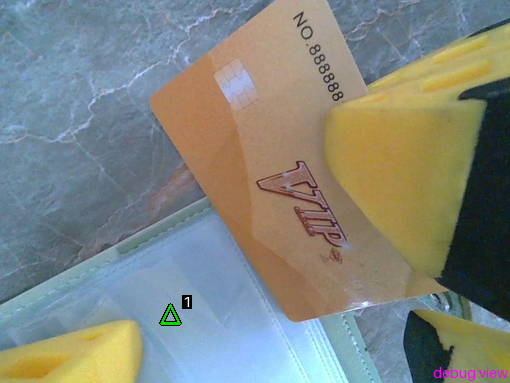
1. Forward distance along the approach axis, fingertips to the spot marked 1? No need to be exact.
1 cm
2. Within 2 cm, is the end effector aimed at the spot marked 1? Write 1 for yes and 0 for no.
0
